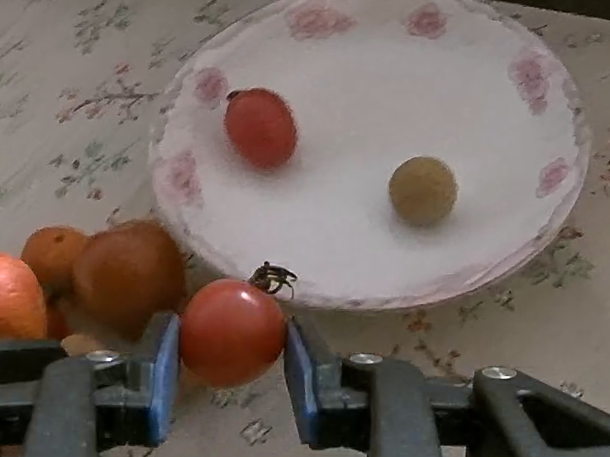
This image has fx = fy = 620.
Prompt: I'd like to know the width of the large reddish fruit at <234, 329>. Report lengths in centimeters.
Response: roughly 2.4 cm

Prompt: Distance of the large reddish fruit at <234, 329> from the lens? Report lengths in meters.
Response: roughly 0.138 m

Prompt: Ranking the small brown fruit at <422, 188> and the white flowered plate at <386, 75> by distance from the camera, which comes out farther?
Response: the white flowered plate

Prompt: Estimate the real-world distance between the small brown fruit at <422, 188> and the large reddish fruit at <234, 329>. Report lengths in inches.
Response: roughly 4.6 in

